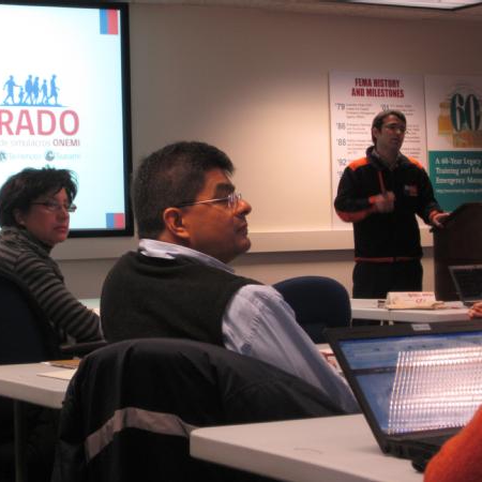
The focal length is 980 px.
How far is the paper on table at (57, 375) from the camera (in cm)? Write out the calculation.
Edges: (39, 373), (74, 373)
Real span ~ 8.1 cm
Apparent span = 74 - 39 = 35 px
Distance = focal length * real span / apparent span = 980 * 8.1 / 35 = 226.8 cm
